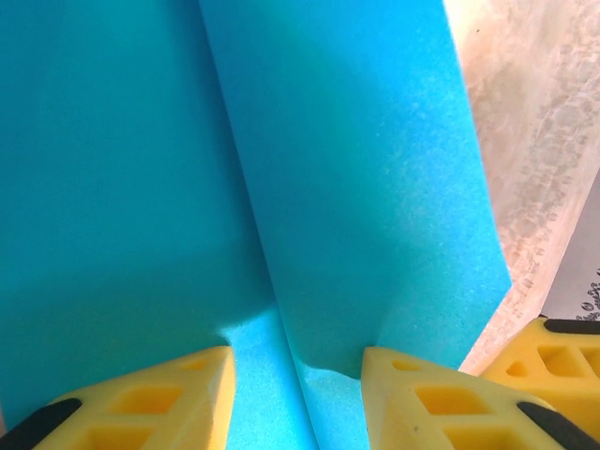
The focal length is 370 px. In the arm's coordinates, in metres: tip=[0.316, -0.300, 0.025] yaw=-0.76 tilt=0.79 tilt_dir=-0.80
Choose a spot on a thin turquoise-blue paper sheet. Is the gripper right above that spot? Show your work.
Thin turquoise-blue paper sheet: at (134, 269)
Spot straight below the gripper: (287, 355)
Error right in the picture ≈ -0.029 m
Error up in the picture ≈ 0.036 m
Picture right, in the arm's axes = (cos(yaw), sin(yaw)) = (cos(-0.76), sin(-0.76)) = (0.725, -0.689)
Picture up, in the arm's axes = (-sin(yaw), cos(yaw)) = (0.689, 0.725)
Move = error right * picture right + error up * picture up = -0.029 * (0.725, -0.689) + 0.036 * (0.689, 0.725) = (0.004, 0.046) m
Target = tip + move = (0.316, -0.300) + (0.004, 0.046) = (0.320, -0.254) m
Distance to move = sqrt(0.004^2 + 0.046^2) = 0.046 m
Lined up (within 0.02 m)? 0.046 >= 0.02, so no
